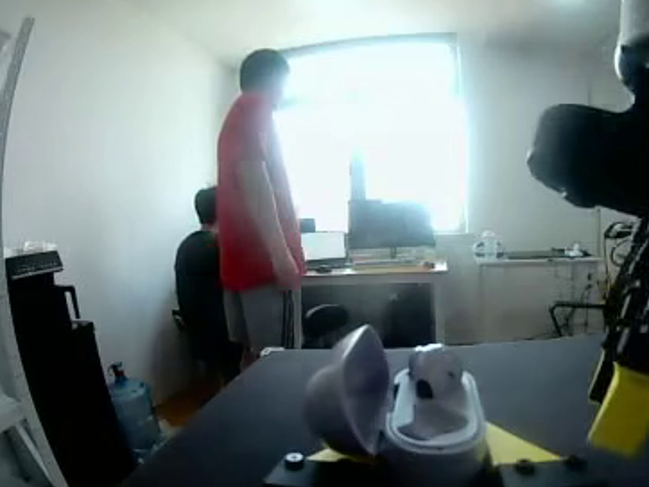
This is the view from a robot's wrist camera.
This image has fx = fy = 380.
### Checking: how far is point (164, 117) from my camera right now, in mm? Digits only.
2421

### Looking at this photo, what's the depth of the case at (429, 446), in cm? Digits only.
7.8

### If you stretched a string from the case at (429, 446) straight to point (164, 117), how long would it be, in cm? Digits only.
280.0

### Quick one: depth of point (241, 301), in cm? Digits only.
136.8

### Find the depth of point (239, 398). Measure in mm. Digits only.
490

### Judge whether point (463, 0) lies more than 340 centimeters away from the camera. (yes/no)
no

